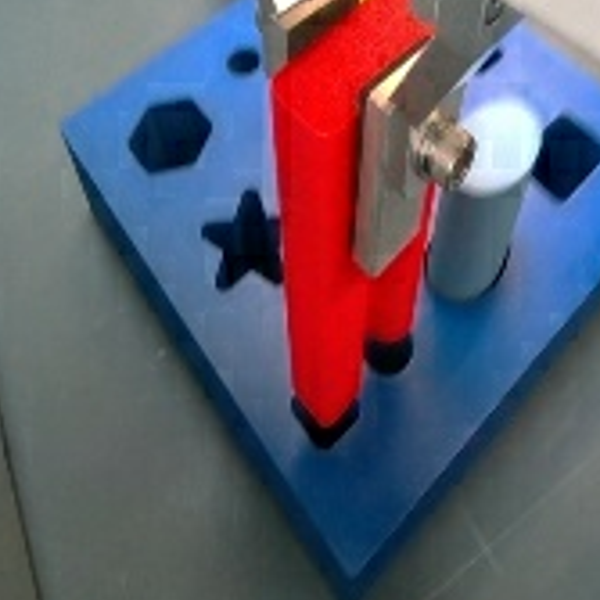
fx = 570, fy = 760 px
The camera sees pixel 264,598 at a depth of 23.9 centimetres.
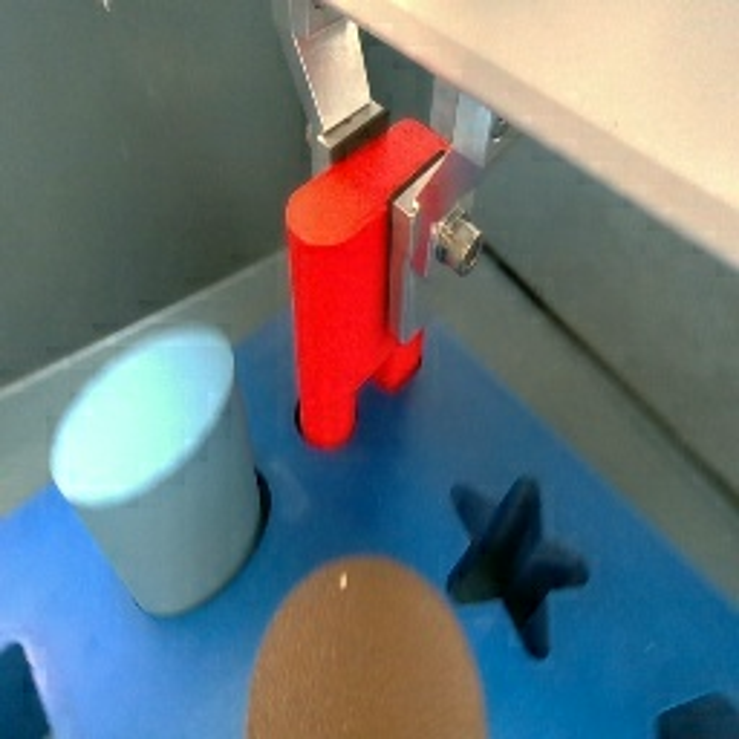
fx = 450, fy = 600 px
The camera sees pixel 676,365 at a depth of 22.8 centimetres.
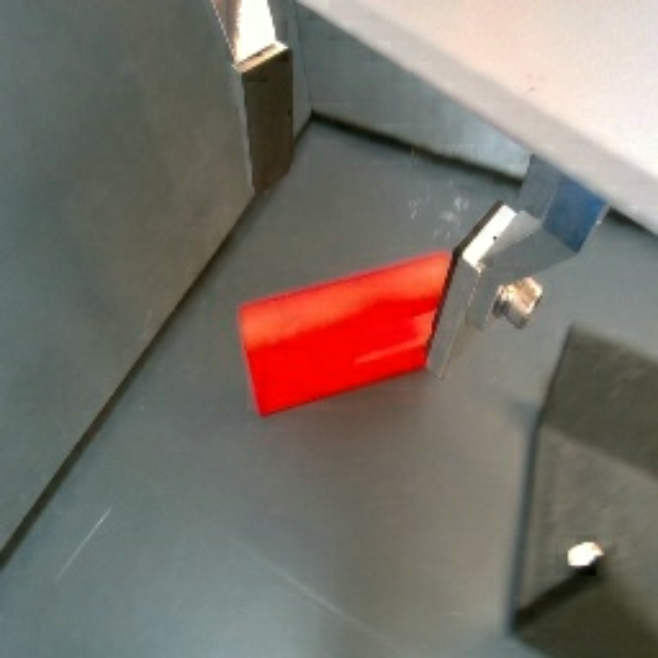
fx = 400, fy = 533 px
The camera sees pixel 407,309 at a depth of 19.0 centimetres.
